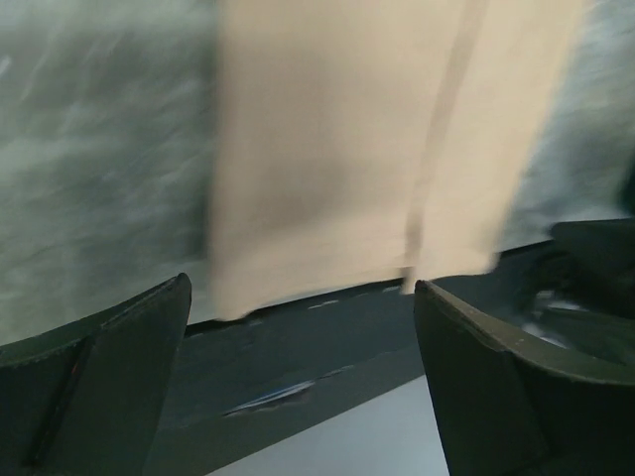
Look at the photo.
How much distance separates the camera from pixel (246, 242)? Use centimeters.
I'd estimate 19.3 cm.

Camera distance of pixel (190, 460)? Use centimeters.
Estimated at 23.7 cm.

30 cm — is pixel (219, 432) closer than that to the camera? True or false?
true

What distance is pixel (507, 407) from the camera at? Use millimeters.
Its depth is about 76 mm.

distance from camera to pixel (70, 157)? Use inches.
The depth is 5.4 in.

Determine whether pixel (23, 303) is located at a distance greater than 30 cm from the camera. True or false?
false

